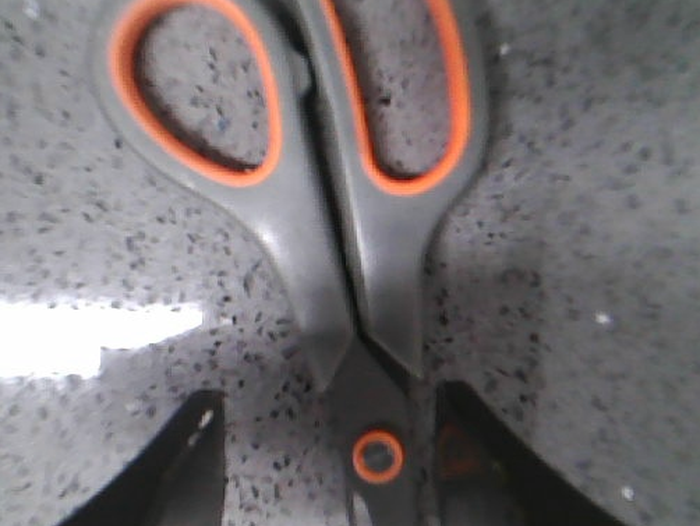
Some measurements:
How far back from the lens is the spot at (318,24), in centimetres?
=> 13.5 cm.
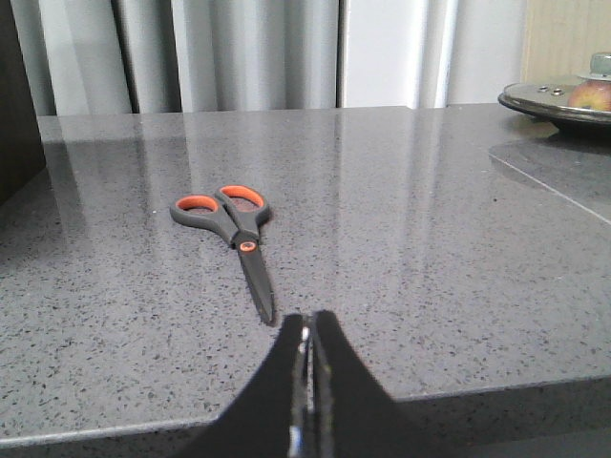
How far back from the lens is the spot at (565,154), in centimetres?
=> 55.4 cm.
